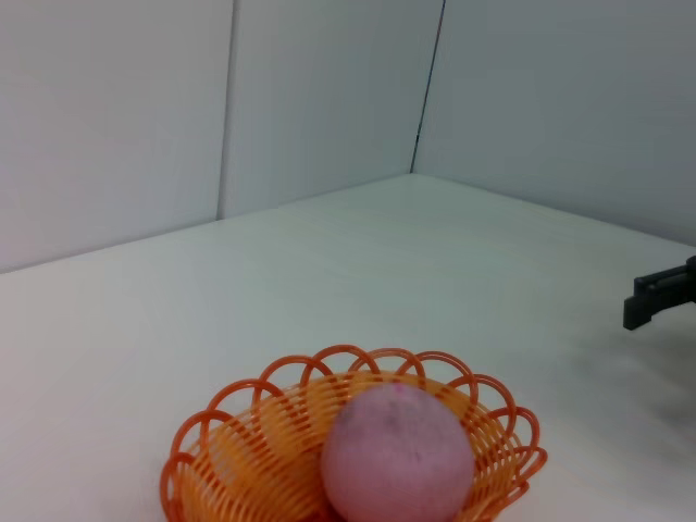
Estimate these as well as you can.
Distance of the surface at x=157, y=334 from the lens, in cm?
40.0

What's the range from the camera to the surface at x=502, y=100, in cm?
79.6

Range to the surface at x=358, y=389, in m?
0.323

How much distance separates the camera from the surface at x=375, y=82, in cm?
72.4

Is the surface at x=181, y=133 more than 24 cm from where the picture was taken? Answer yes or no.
Yes

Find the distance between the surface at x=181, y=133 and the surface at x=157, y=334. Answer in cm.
19.6

